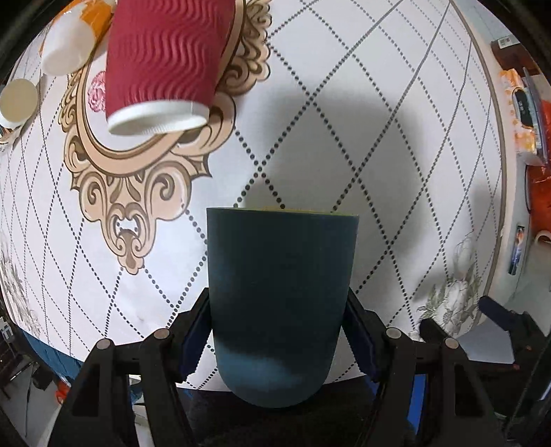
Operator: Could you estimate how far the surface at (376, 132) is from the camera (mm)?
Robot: around 159 mm
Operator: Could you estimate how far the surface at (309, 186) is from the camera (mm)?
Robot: around 163 mm
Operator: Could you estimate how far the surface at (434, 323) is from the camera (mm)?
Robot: around 152 mm
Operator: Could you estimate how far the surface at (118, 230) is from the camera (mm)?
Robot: around 158 mm
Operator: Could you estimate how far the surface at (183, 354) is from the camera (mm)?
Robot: around 63 mm
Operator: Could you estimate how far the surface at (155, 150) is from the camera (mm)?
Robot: around 150 mm
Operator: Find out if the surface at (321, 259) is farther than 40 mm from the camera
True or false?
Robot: true
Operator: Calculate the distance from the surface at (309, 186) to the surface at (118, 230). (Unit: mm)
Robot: around 173 mm
